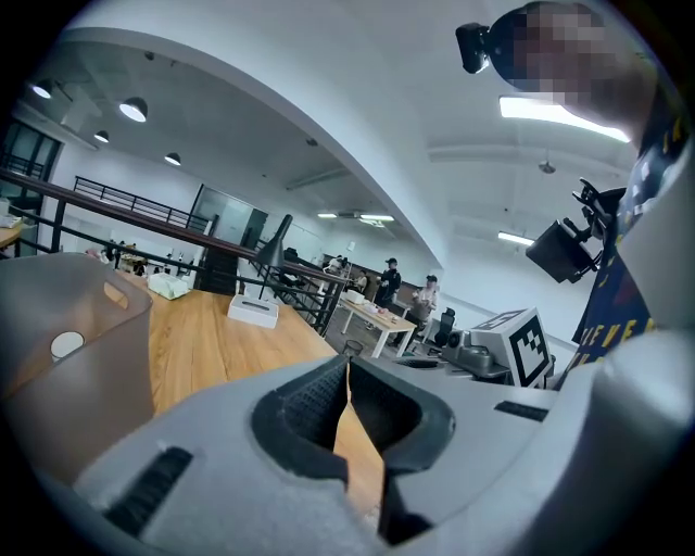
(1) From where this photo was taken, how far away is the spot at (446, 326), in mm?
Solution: Looks like 3420 mm.
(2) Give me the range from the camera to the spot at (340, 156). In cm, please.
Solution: Roughly 141.5 cm from the viewpoint.
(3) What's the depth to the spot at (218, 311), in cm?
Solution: The spot at (218, 311) sits about 60.4 cm away.
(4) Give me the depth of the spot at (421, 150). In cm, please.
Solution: The camera is 205.7 cm from the spot at (421, 150).
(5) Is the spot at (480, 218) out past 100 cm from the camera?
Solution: yes
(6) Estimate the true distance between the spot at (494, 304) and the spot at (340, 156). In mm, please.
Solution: 4387 mm
